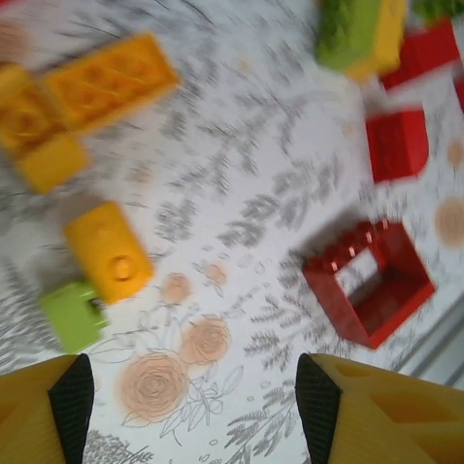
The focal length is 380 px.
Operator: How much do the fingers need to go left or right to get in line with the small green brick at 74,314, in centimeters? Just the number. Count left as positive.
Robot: 5.6
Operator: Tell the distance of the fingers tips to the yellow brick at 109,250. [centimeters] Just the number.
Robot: 10.3
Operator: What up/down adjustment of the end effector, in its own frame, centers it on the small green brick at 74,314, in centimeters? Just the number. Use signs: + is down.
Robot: 4.0
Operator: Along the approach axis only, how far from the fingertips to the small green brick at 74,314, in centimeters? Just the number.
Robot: 7.3
